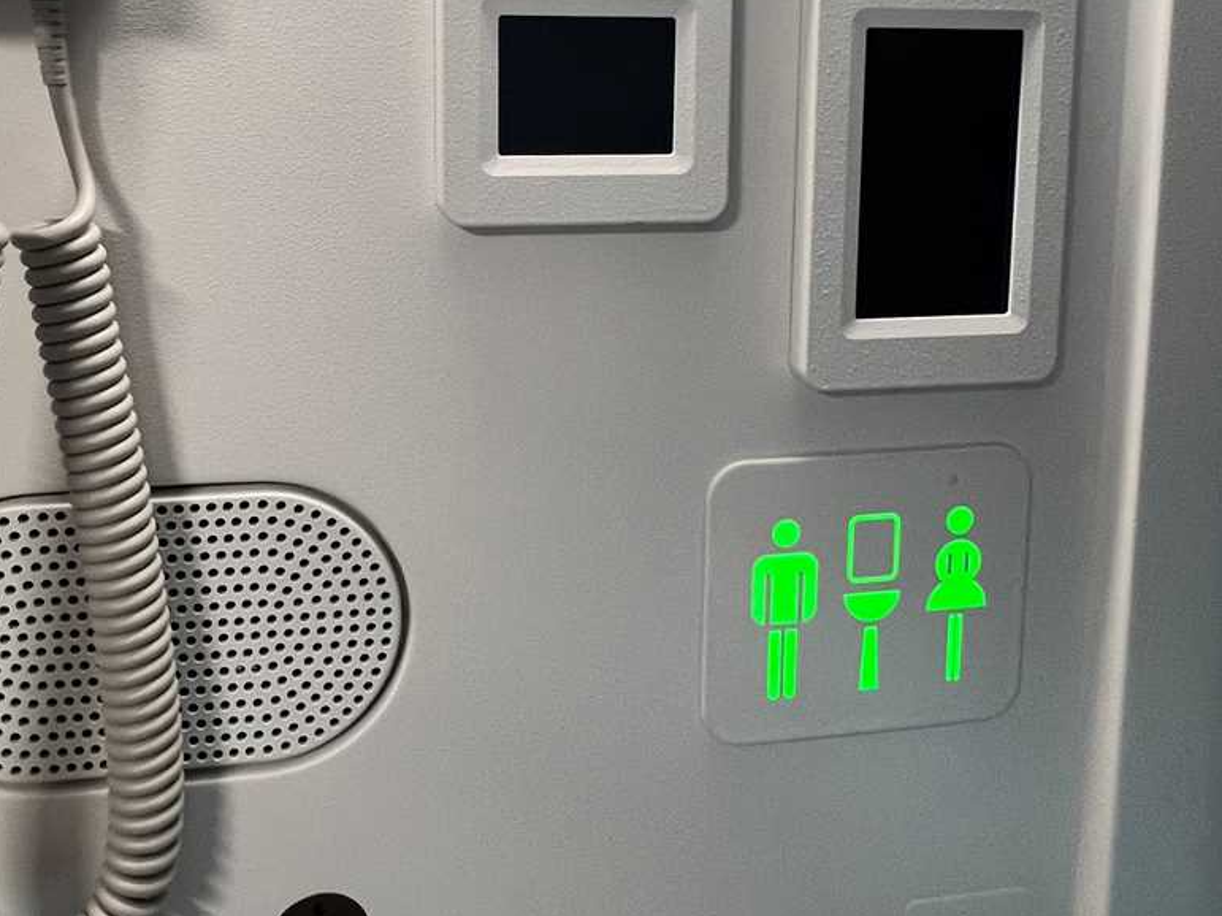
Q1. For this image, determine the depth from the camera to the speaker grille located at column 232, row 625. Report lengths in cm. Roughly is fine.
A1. Somewhere near 37 cm.

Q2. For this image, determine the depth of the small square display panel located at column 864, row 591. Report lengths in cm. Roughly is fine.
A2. Somewhere near 40 cm.

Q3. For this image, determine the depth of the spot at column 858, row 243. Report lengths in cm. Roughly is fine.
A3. Somewhere near 39 cm.

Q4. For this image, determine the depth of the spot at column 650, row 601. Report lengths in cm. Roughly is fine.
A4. Somewhere near 39 cm.

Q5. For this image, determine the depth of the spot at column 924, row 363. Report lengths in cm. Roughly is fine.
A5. Somewhere near 40 cm.

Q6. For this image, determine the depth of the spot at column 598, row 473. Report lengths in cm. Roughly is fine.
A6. Somewhere near 39 cm.

